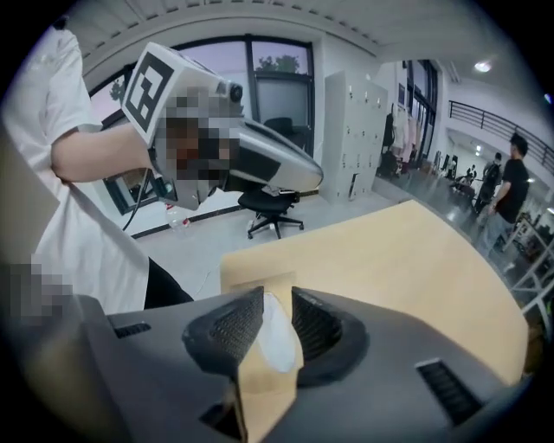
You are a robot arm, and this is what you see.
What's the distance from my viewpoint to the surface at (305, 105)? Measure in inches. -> 62.3 in
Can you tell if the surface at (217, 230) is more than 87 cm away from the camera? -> yes
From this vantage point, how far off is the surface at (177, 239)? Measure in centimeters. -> 163.0 cm
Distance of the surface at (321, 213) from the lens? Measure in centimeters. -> 178.7 cm
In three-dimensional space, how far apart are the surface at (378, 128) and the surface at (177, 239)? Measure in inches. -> 129.0 in
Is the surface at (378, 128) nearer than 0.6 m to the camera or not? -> no
